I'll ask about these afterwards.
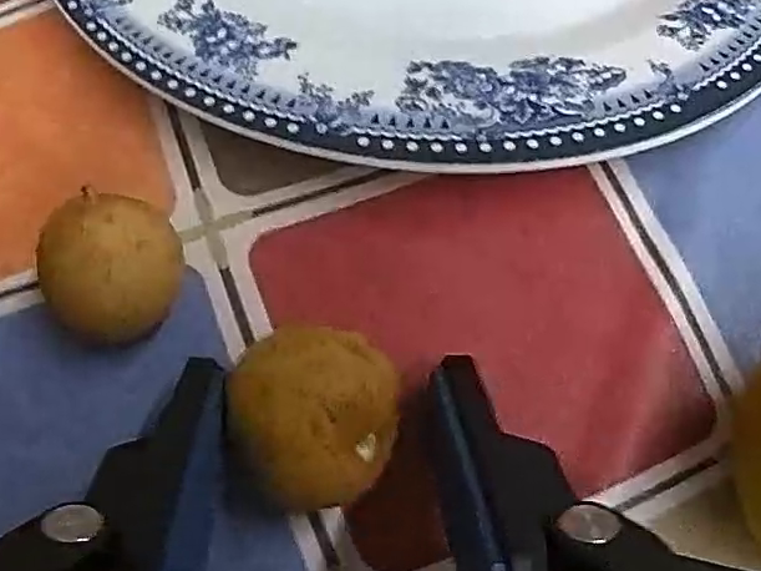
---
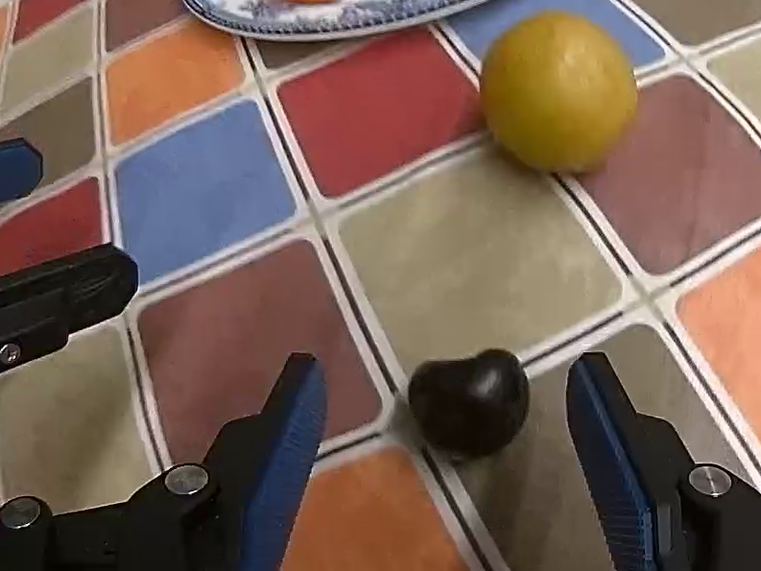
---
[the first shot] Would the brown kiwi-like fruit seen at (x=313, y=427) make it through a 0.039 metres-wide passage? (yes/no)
Yes.
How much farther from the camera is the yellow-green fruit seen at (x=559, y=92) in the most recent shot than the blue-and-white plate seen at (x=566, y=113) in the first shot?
0.024 metres.
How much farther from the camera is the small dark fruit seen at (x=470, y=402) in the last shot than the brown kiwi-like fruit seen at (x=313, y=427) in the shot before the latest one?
0.031 metres.
